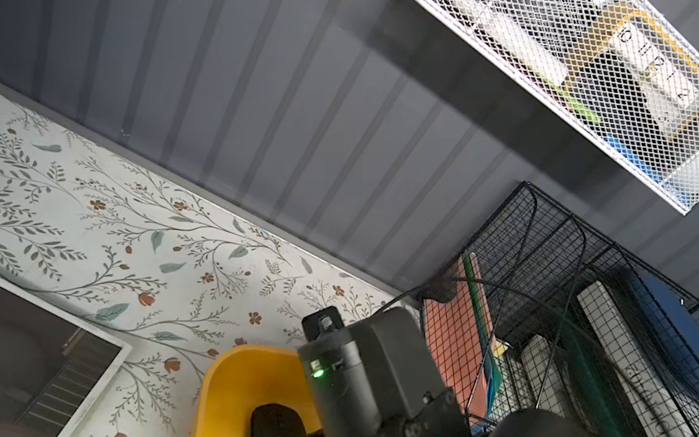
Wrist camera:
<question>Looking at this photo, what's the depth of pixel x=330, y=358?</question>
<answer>About 22.4cm.</answer>
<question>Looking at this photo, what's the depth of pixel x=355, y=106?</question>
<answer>About 55.1cm.</answer>
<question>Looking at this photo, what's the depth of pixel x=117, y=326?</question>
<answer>About 40.1cm.</answer>
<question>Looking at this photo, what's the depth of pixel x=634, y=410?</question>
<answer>About 51.2cm.</answer>
